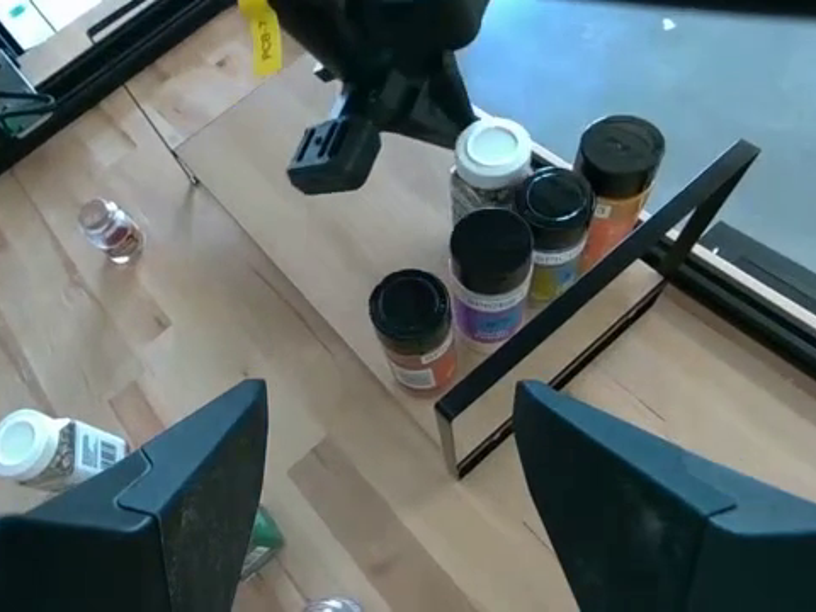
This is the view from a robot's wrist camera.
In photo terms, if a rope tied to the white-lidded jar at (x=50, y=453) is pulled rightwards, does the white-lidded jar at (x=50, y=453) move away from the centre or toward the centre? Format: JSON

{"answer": "toward the centre"}

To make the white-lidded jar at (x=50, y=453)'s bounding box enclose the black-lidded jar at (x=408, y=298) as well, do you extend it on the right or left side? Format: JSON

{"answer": "right"}

